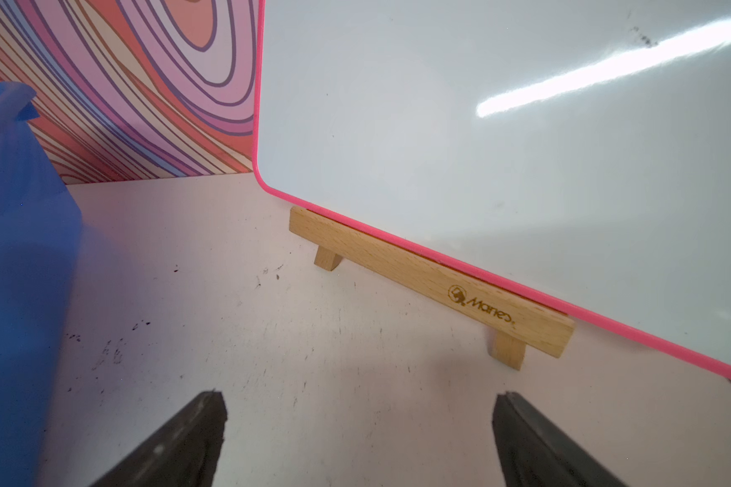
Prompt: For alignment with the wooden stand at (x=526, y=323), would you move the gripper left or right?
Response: right

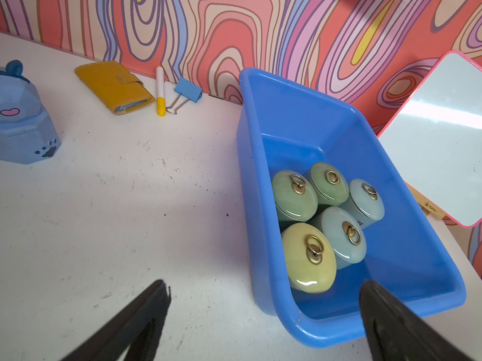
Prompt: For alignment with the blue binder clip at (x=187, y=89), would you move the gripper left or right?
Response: left

